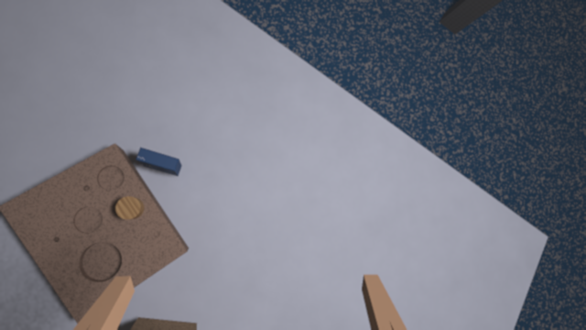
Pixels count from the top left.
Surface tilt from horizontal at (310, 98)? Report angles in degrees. 0 degrees
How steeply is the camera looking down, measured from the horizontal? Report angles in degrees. 74 degrees
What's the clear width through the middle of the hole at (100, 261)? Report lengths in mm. 41mm
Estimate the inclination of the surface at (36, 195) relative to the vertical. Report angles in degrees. 90 degrees
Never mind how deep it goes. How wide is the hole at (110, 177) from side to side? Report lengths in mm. 27mm
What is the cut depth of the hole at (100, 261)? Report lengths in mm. 11mm
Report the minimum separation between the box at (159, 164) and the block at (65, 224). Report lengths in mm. 9mm
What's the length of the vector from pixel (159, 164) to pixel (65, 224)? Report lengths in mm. 113mm
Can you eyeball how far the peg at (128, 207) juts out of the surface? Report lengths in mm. 23mm
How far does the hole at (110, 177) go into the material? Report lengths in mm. 6mm
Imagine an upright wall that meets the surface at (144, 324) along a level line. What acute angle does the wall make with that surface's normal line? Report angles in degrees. 90 degrees
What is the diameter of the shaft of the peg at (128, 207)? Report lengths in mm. 24mm
